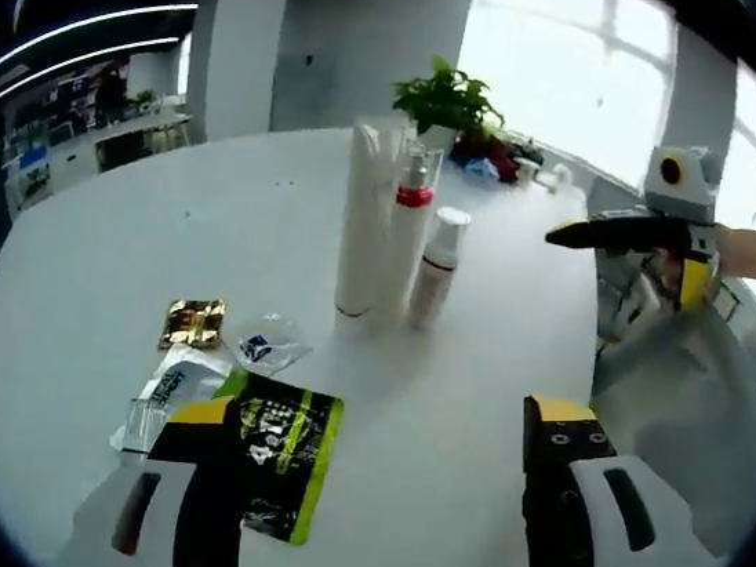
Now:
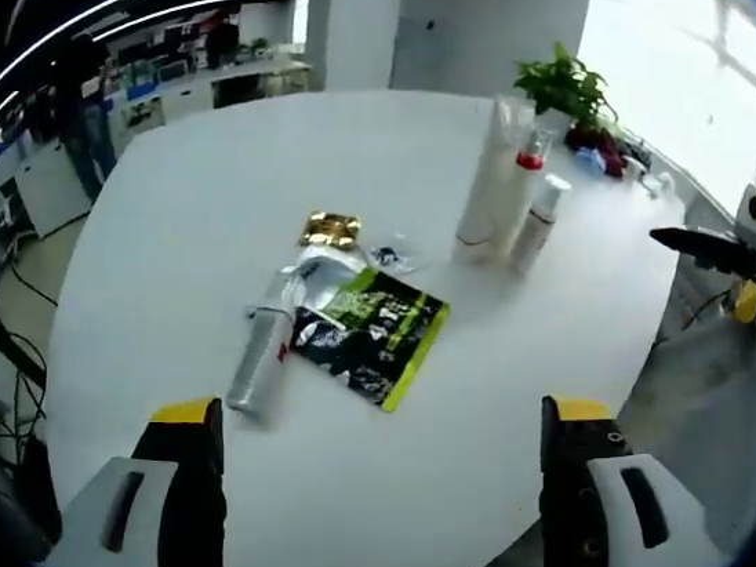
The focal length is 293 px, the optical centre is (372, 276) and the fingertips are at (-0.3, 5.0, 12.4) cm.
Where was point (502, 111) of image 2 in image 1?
[369, 139]
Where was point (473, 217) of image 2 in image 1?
[352, 281]
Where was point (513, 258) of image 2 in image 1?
[412, 318]
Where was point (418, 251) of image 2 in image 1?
[294, 334]
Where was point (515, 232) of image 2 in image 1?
[408, 288]
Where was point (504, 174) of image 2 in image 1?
[383, 219]
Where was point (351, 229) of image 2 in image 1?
[214, 318]
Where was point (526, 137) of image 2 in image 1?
[405, 165]
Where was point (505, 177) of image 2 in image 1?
[385, 222]
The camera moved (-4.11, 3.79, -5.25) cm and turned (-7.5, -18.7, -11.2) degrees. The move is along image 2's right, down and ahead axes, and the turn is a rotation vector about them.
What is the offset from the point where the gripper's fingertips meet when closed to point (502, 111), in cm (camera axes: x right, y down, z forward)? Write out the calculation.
In image 1: (369, 139)
Lens distortion: too large to triangulate
Depth ≈ 19.3 cm
Right of the camera ≈ 10.6 cm
Down from the camera ≈ -13.4 cm
From the fingertips = (right, down, depth) - fingertips = (10.6, -13.4, 19.3) - (-0.3, 5.0, 12.4) = (10.9, -18.4, 6.9) cm
Would the fingertips close on that exact spot? no
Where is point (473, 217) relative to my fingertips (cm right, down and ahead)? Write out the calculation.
In image 1: (352, 281)
Lens distortion: too large to triangulate
Depth ≈ 27.0 cm
Right of the camera ≈ 9.9 cm
Down from the camera ≈ -5.7 cm
From the fingertips = (right, down, depth) - fingertips = (9.9, -5.7, 27.0) - (-0.3, 5.0, 12.4) = (10.2, -10.7, 14.6) cm
Would the fingertips close on that exact spot? no
